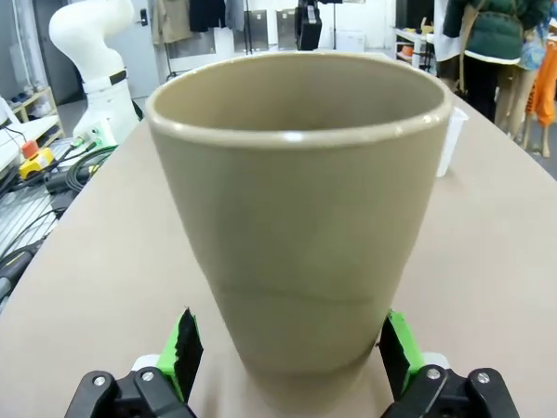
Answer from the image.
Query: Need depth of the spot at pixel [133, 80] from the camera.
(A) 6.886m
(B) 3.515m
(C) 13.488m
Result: B
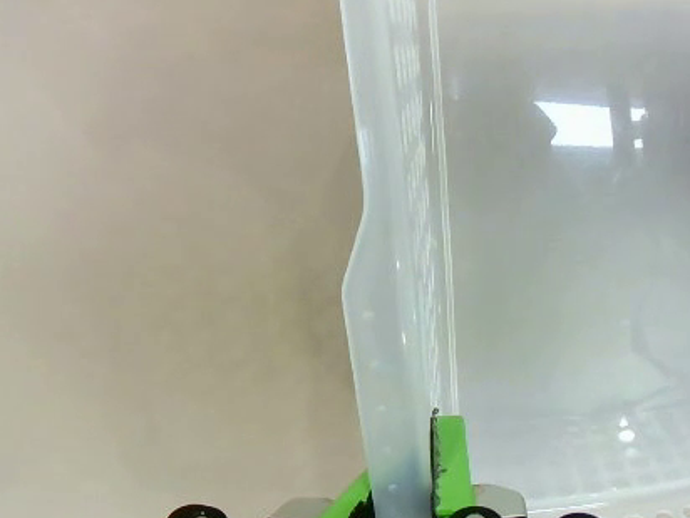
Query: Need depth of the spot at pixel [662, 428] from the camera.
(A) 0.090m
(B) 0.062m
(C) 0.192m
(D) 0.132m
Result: C
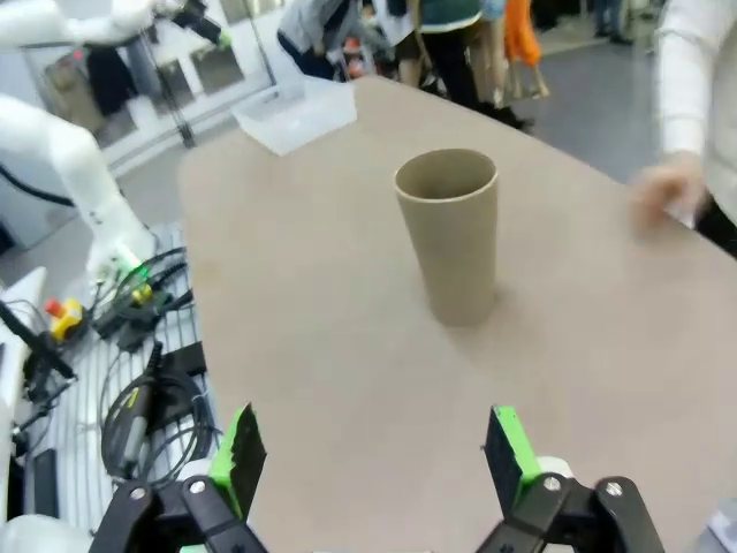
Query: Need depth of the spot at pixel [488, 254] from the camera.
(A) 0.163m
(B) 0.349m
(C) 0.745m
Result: B
